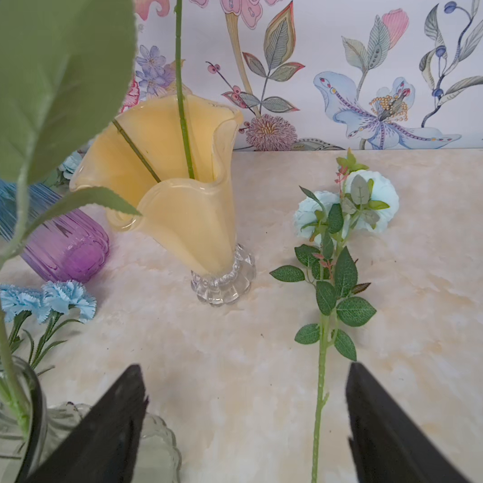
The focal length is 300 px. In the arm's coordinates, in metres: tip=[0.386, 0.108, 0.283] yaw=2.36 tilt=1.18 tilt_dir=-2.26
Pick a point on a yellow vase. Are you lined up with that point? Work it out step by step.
Yellow vase: at (186, 208)
Going straight down, the gripper lands at: (301, 459)
Offset right in the picture: about -0.060 m
Offset up in the picture: about 0.133 m
Picture right, in the arm's axes = (cos(yaw), sin(yaw)) = (cos(2.36), sin(2.36)) = (-0.710, 0.704)
Picture up, in the arm's axes = (-sin(yaw), cos(yaw)) = (-0.704, -0.710)
Move = offset right * picture right + offset up * picture up = -0.060 * (-0.710, 0.704) + 0.133 * (-0.704, -0.710) = (-0.051, -0.137) m
Target = tip + move = (0.386, 0.108) + (-0.051, -0.137) = (0.335, -0.029) m
Length of the move = sqrt((-0.051)^2 + (-0.137)^2) = 0.146 m
Lined up (within 0.02 m)? 0.146 >= 0.02, so no
